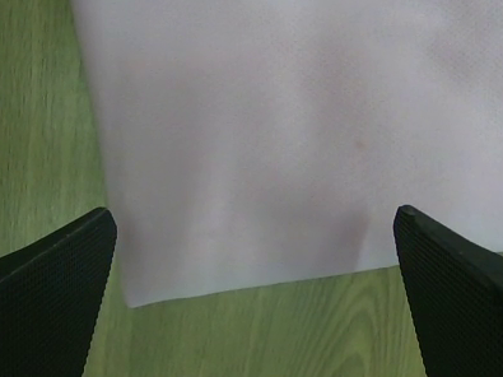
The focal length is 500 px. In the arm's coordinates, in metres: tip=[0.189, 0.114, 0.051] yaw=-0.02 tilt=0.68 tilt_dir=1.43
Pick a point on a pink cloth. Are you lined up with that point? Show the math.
Pink cloth: at (336, 35)
Going straight down, the gripper lands at: (244, 186)
Error right in the image ≈ 0.035 m
Error up in the image ≈ 0.055 m
Image right, in the arm's axes = (cos(yaw), sin(yaw)) = (cos(-0.02), sin(-0.02)) = (1.000, -0.020)
Image up, in the arm's axes = (-sin(yaw), cos(yaw)) = (0.020, 1.000)
Move = error right · image right + error up · image up = 0.035 · (1.000, -0.020) + 0.055 · (0.020, 1.000) = (0.036, 0.054) m
Goal = tip + move = (0.189, 0.114) + (0.036, 0.054) = (0.225, 0.168) m
Length of the move = √(0.036² + 0.054²) = 0.065 m
Lined up (within 0.02 m)? 0.065 ≥ 0.02, so no
